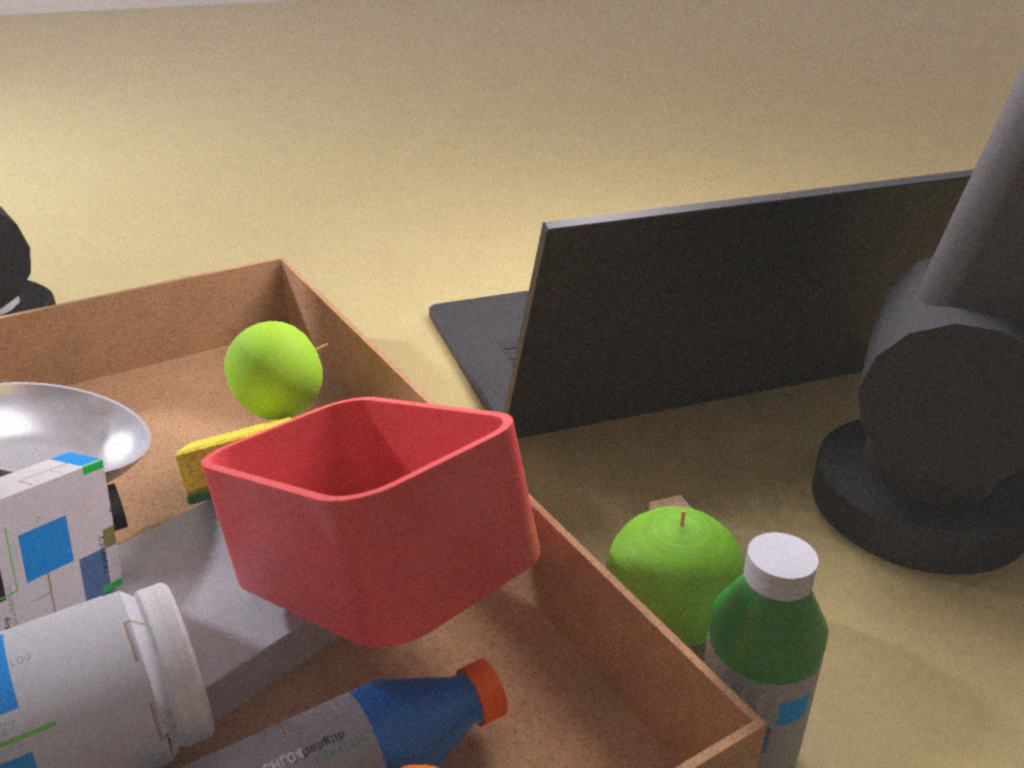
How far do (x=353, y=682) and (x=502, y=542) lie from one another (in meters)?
0.137

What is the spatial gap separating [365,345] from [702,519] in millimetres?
299

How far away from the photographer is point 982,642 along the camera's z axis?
1.734ft

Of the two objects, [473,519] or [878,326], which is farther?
[878,326]

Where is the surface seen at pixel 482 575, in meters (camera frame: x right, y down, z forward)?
(-0.014, 0.090, 0.426)

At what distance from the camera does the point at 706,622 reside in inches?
19.25

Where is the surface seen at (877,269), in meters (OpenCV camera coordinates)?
(0.271, -0.085, 0.676)

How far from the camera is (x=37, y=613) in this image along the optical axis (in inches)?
18.64

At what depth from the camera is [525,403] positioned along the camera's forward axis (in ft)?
2.206

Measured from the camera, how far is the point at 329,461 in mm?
545

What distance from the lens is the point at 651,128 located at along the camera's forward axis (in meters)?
1.480

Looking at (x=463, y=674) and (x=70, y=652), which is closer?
(x=70, y=652)

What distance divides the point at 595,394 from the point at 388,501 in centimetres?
32.9

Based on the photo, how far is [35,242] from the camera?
1052 mm

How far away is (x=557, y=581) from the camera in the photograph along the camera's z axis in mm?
515

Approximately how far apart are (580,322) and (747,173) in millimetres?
767
